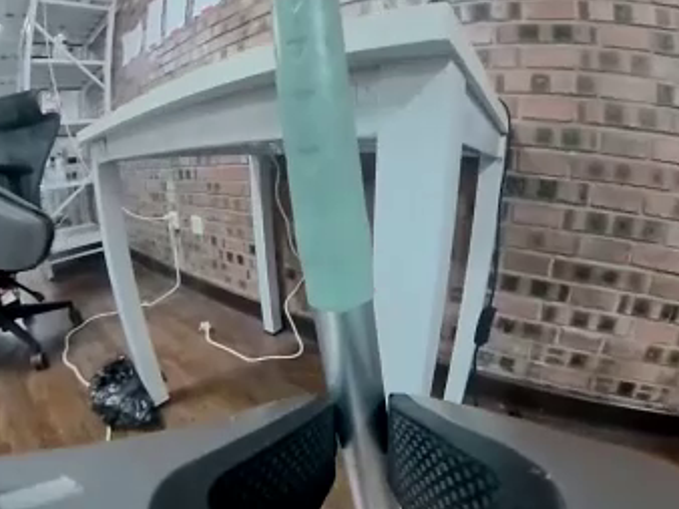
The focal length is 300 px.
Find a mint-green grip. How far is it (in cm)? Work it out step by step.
Location: (314, 99)
Edge pixels: (282, 122), (352, 113)
Span in the image = √((352 - 282)² + (122 - 113)²) = 71 px
Physical span ≈ 2.2 cm
Depth = focal length × physical span / span in the image = 300 × 2.2 / 71 = 9.3 cm
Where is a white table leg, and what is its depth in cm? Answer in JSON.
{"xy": [109, 192], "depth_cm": 56.9}
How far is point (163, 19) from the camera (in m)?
1.190
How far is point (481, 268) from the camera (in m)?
0.676
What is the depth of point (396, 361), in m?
0.241
